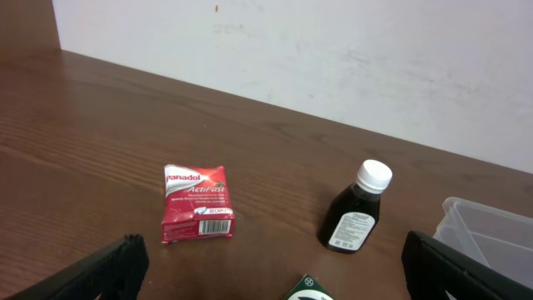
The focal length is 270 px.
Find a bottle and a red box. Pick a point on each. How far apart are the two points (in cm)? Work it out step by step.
Bottle: pixel (352, 216), depth ≈ 27.6 cm
Red box: pixel (198, 217), depth ≈ 26.5 cm
Offset in the image plane ≈ 15.5 cm
Depth offset = 27.6 - 26.5 = 1.1 cm
Distance = √(offset in the image plane² + depth offset²) = √(15.5² + 1.1²) = 15.5 cm
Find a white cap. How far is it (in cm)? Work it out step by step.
Pixel: (375, 174)
Edge pixels: (359, 169), (388, 184)
Apparent size = √((388 - 359)² + (184 - 169)²) = 33 px
Physical size ≈ 3.0 cm
Distance = focal length × physical size / apparent size = 270 × 3.0 / 33 = 24.5 cm
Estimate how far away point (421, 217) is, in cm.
39.3
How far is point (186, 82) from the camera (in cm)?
62.0
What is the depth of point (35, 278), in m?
0.22
